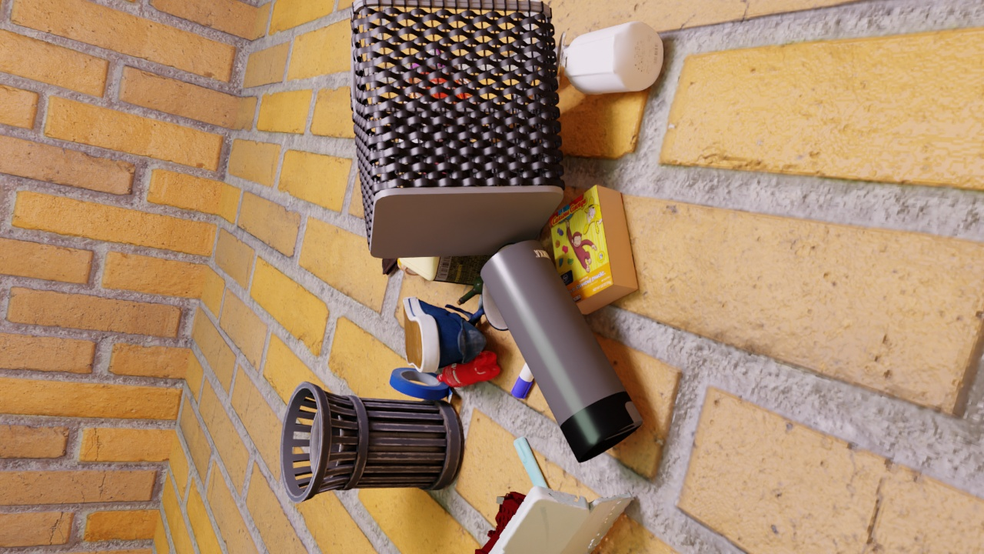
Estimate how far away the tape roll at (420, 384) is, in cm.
109.2
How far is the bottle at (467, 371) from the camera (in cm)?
103.8
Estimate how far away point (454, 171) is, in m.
1.10
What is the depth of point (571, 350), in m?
0.75
